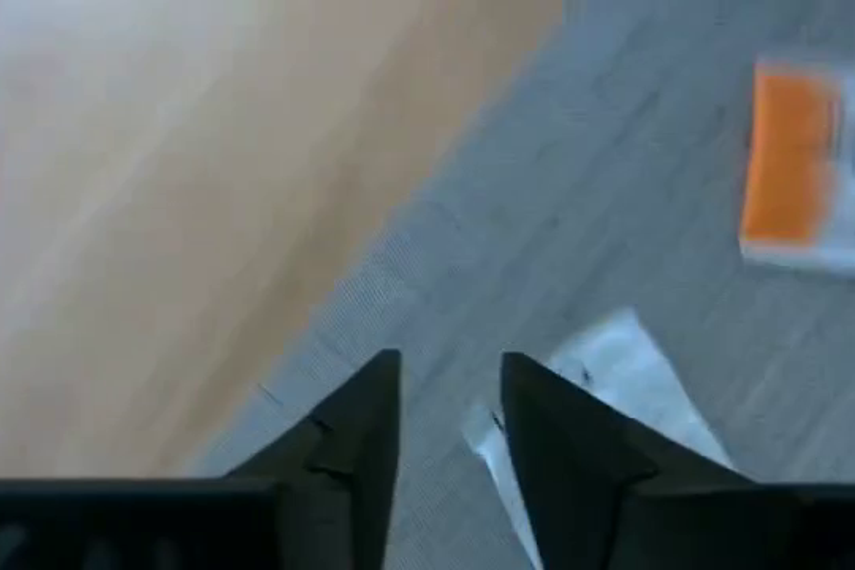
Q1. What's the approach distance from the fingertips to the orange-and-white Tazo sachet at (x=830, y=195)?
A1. 67 millimeters.

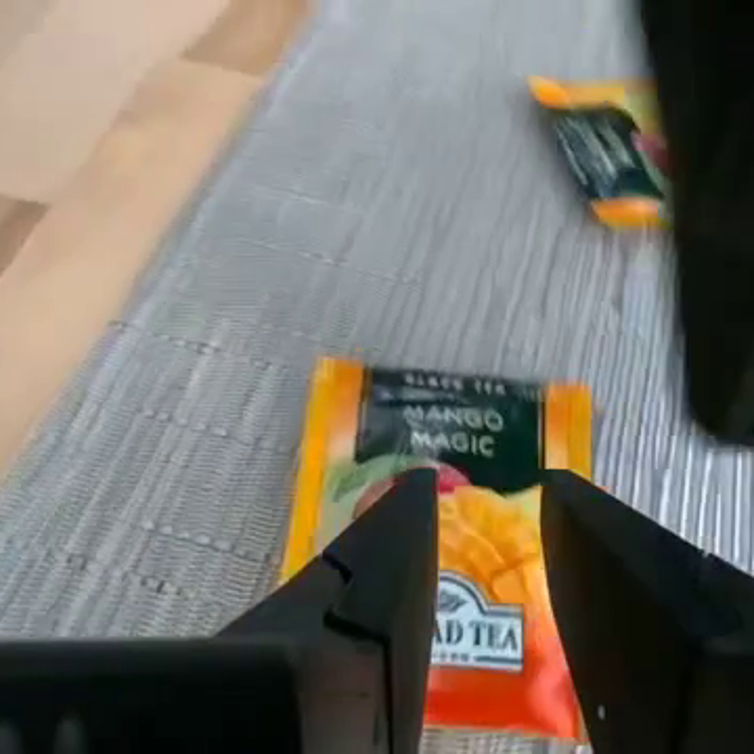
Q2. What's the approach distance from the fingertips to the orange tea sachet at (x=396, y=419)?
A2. 44 millimeters.

